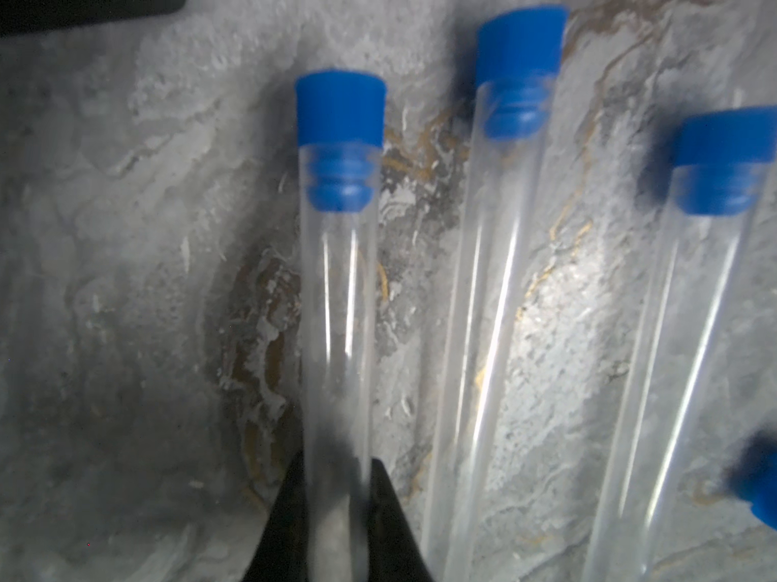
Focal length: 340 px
Query: If you removed whichever of the stoppered test tube located at column 727, row 142 or the marble located at column 81, row 183 is further right in the image, which would remain?
Result: the marble
Query: Would panning the wrist camera slightly left bring the stoppered test tube located at column 727, row 142 nearer the image centre?
Result: no
